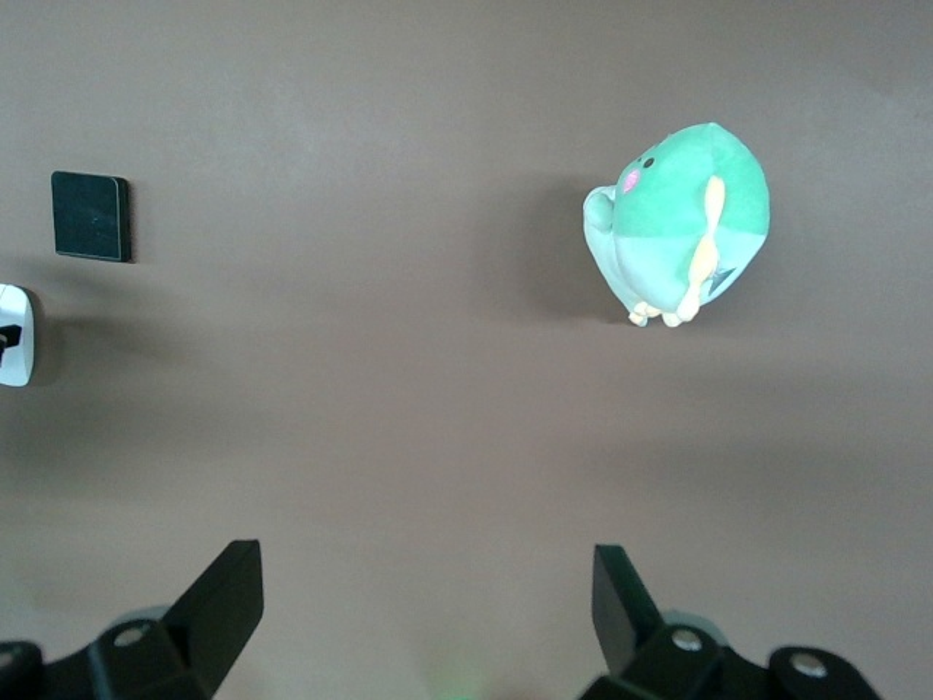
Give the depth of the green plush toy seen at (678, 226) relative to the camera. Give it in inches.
14.4 in
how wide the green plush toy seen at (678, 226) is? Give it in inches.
4.2 in
